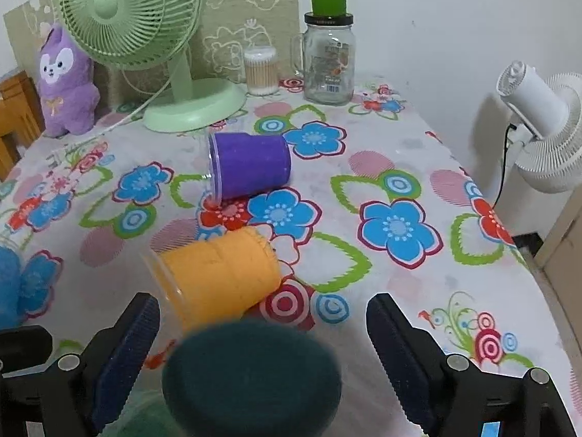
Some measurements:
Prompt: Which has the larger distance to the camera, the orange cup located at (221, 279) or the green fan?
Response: the green fan

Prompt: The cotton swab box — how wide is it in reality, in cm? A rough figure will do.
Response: about 6 cm

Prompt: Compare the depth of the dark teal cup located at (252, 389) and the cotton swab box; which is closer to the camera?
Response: the dark teal cup

